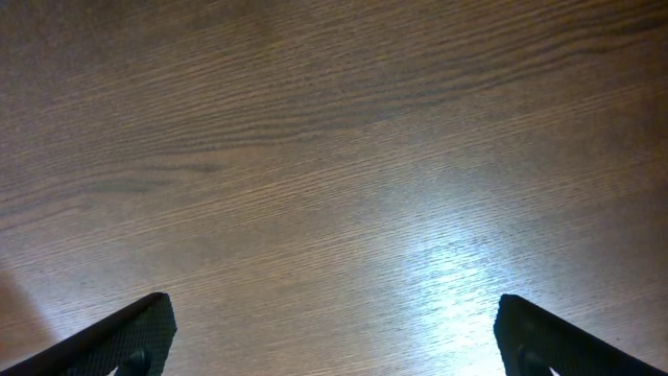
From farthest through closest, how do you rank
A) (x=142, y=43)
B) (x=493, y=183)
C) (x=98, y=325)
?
1. (x=493, y=183)
2. (x=142, y=43)
3. (x=98, y=325)

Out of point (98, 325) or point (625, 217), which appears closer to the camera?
point (98, 325)

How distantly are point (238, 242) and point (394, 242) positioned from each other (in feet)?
0.374

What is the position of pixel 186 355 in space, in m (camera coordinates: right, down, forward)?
(-0.118, 0.137, 0.273)

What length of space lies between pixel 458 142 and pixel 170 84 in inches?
7.63

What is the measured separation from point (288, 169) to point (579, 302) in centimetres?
25.2

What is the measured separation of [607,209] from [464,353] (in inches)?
6.12

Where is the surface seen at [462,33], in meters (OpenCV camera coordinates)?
(0.083, -0.096, 0.211)

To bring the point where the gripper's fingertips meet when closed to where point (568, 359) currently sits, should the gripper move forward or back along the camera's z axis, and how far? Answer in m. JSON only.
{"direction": "back", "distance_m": 0.028}

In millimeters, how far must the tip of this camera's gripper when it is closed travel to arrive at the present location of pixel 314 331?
192

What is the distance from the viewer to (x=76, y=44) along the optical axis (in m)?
0.210

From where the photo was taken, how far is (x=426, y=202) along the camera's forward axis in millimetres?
241

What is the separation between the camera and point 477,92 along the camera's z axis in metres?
0.221

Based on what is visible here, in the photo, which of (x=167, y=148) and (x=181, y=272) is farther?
(x=181, y=272)

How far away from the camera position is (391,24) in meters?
0.209

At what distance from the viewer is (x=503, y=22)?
0.688 feet

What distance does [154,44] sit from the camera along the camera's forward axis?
210 mm

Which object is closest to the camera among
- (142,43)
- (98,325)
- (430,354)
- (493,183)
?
(98,325)

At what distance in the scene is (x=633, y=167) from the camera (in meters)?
0.237

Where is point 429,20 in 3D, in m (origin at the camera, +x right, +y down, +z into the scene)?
(0.061, -0.103, 0.209)

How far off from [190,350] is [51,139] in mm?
186

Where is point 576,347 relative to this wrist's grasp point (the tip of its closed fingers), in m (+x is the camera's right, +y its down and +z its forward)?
(0.048, -0.004, -0.030)

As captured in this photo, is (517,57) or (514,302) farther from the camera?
(517,57)

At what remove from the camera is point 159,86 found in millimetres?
217

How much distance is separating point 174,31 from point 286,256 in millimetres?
166

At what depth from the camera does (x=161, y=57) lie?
0.213 meters

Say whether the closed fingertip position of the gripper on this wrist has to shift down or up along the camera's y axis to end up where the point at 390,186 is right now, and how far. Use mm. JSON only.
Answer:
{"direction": "up", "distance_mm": 35}
